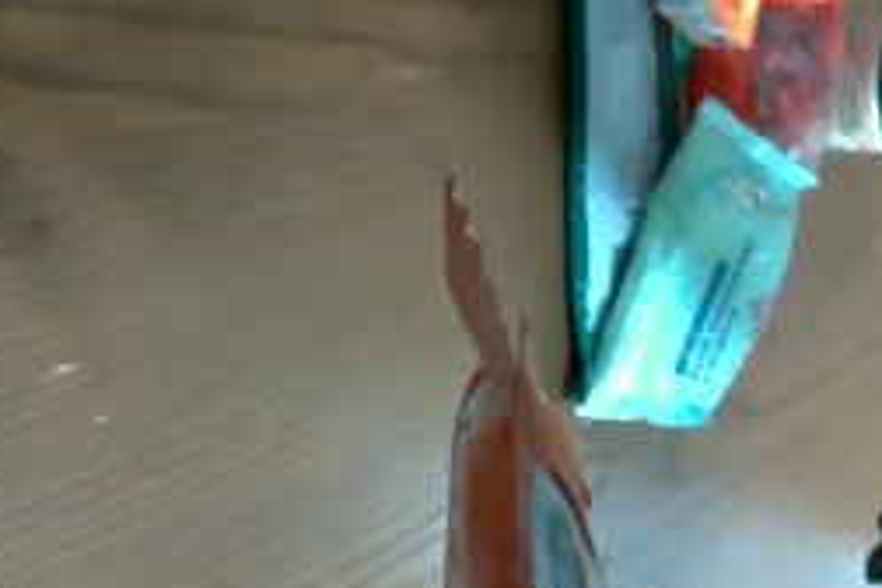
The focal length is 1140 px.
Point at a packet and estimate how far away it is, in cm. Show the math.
Pixel: (712, 257)
Edge pixels: (650, 421), (756, 135)
Size in pixels = √((756 - 650)² + (421 - 135)²) = 305 px
True size ≈ 12.3 cm
Depth = focal length · true size / size in pixels = 1140 · 12.3 / 305 = 46.0 cm
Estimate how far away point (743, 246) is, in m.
0.454
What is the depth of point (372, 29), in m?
0.348
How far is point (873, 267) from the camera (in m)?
0.767
